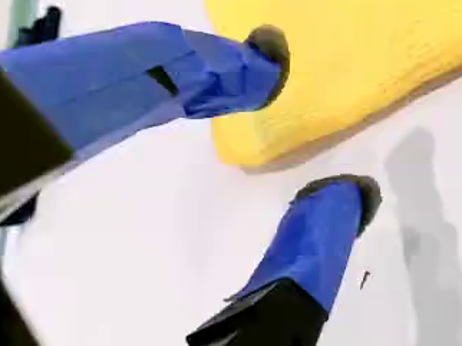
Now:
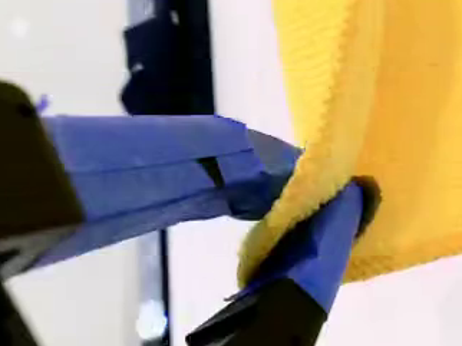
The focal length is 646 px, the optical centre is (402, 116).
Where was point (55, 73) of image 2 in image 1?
out of view
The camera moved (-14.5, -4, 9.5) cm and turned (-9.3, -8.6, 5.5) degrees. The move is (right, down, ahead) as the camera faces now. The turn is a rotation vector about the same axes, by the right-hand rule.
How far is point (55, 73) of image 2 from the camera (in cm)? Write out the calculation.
Match in image 1: out of view, so can't triangulate
Depth ≈ 75.3 cm
